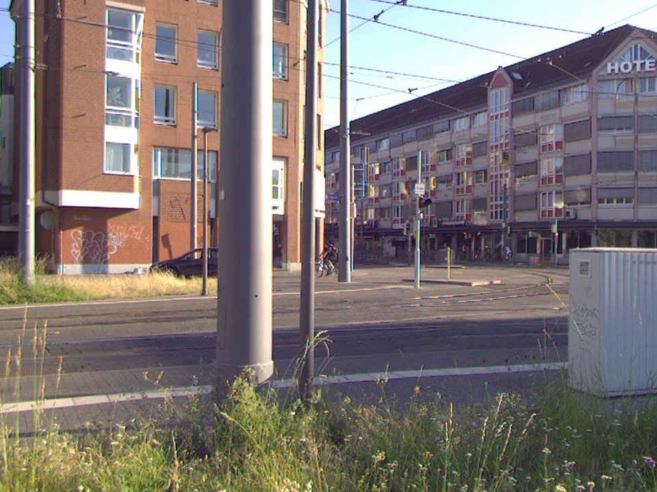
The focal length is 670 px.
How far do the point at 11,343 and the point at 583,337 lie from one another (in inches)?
283

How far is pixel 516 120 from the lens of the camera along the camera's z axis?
66842mm

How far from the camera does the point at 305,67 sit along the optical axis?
5436mm

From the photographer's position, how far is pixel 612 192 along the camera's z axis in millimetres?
58101

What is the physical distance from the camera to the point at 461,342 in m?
9.49

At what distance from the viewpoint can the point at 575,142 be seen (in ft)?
199

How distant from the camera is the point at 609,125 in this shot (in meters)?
58.3

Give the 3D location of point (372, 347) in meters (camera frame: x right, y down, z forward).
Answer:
(0.56, 1.27, 8.70)

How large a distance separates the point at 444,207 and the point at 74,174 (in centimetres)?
5233

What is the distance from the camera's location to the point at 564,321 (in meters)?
5.37

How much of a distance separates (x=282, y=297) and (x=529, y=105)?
180 feet

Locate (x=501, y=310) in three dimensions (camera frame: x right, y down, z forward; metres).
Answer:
(3.60, 1.29, 14.02)

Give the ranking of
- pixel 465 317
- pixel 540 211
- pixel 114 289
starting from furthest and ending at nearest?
pixel 540 211 → pixel 114 289 → pixel 465 317

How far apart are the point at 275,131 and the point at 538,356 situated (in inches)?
1279

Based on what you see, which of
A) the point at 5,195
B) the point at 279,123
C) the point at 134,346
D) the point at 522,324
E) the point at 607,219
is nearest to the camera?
the point at 134,346

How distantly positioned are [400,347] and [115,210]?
28.6m

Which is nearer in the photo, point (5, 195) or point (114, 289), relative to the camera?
point (114, 289)

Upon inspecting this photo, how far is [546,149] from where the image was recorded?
63.0 metres

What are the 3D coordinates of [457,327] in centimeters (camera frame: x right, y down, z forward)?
(214, 131, 1121)

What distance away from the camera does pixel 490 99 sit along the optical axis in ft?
230

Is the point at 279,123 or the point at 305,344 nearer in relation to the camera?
the point at 305,344

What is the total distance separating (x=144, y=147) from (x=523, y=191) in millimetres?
42564

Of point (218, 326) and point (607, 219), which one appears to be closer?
point (218, 326)
